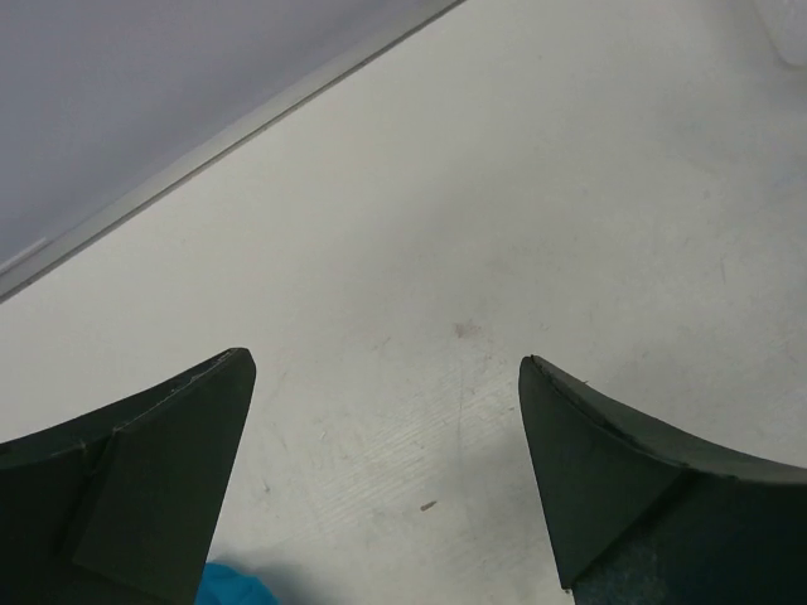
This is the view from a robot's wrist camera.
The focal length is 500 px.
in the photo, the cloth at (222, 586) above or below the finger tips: below
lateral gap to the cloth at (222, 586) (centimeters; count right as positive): -11.5
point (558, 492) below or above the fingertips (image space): below
